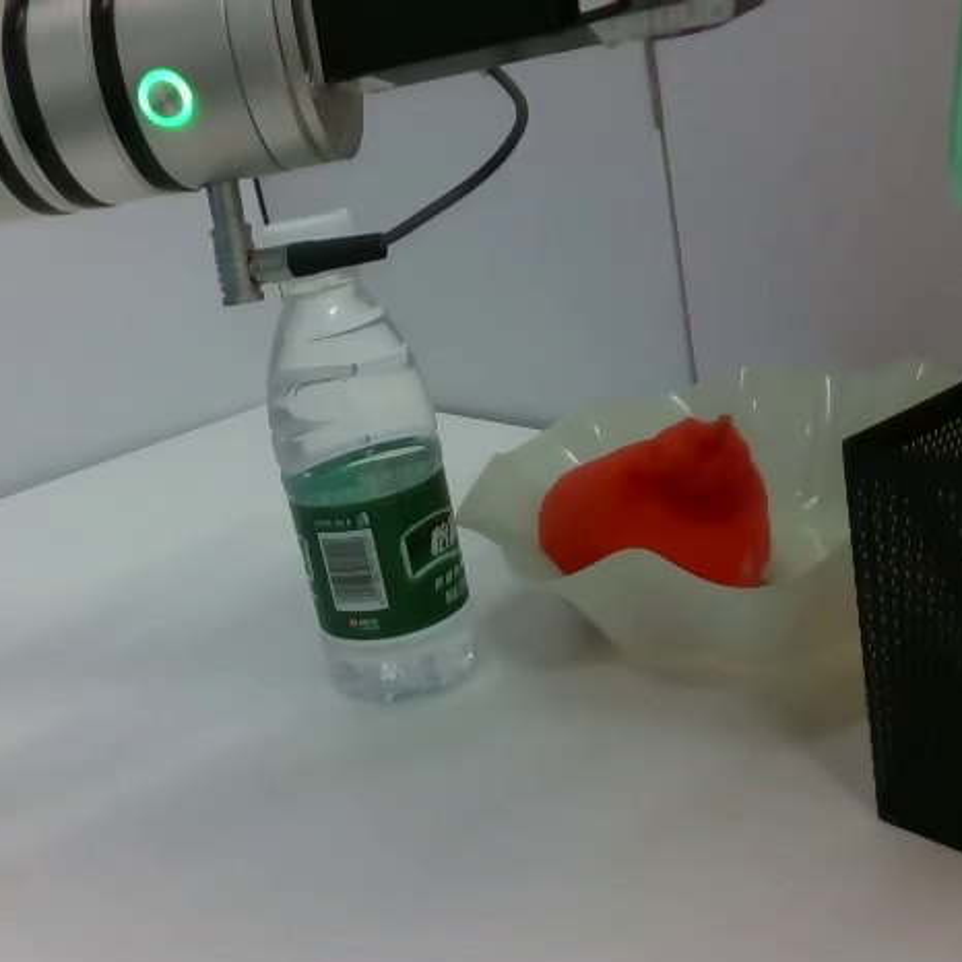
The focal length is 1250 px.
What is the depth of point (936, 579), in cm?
30.1
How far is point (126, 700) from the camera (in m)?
0.516
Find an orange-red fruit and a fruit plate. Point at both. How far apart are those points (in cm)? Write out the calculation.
Orange-red fruit: at (665, 502), depth: about 45.6 cm
Fruit plate: at (845, 411), depth: about 53.6 cm
Difference in the image plane: about 10.3 cm
Depth difference = 53.6 - 45.6 = 8.0 cm
Distance = sqrt(difference in the image plane^2 + depth difference^2) = sqrt(10.3^2 + 8.0^2) = 13.0 cm
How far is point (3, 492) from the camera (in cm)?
86.6
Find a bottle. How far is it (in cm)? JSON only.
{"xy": [370, 506], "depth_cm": 43.4}
